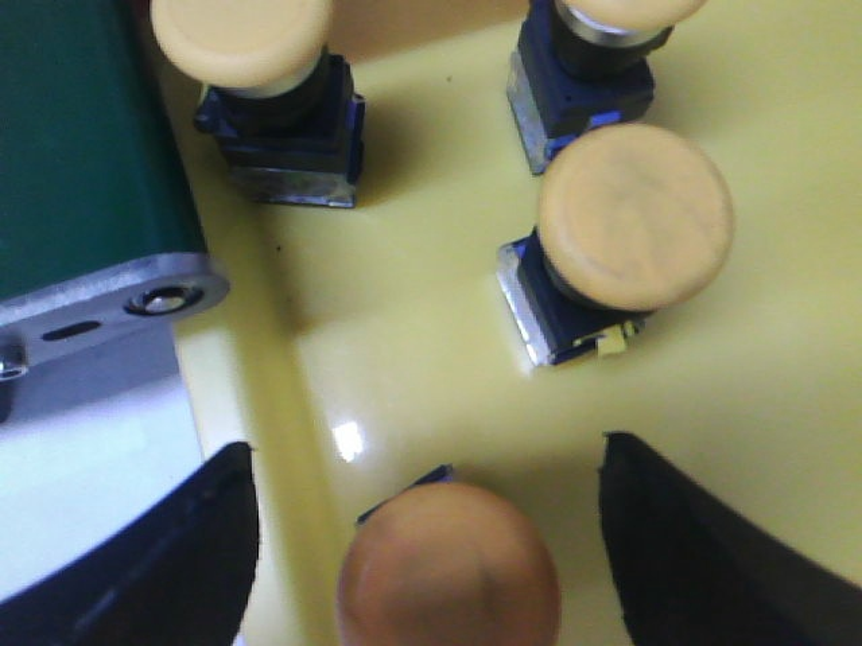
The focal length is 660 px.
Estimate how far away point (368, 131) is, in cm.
21.6
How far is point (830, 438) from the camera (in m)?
0.193
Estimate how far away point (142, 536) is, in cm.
8.2
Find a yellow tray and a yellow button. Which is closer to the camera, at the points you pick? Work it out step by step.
Yellow tray: pixel (360, 350), depth ~ 19.8 cm
Yellow button: pixel (636, 211), depth ~ 12.9 cm
Depths: 12.9 < 19.8
Answer: yellow button
